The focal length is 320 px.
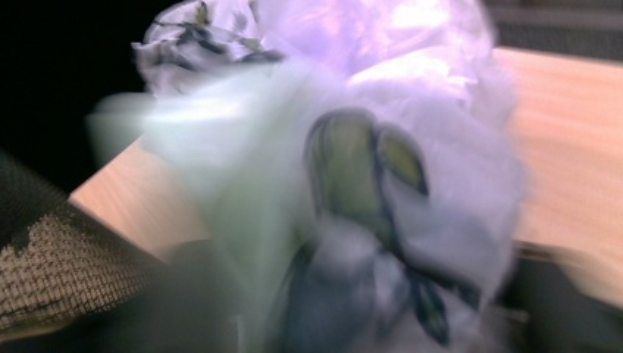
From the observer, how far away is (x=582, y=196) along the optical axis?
0.221 m

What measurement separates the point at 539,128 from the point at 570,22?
135.7cm

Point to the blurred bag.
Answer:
[346, 184]

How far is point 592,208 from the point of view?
0.215m

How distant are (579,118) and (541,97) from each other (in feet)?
0.117

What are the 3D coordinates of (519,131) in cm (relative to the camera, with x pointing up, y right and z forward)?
(3.8, 17.7, 26.9)

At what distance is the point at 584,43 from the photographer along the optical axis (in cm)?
113.7

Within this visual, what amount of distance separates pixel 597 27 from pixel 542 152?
4.418 feet

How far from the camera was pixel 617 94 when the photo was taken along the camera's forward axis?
0.258 meters

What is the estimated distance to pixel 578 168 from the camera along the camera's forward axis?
233 millimetres

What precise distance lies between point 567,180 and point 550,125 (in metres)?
0.055

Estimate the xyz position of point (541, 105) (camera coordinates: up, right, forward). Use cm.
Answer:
(6.2, 20.1, 27.6)

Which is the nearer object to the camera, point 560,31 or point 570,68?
point 570,68

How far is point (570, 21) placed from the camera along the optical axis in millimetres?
1216

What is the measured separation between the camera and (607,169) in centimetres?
22.6

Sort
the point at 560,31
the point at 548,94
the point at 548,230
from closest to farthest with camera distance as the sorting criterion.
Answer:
the point at 548,230 < the point at 548,94 < the point at 560,31

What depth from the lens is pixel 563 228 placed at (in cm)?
21.4
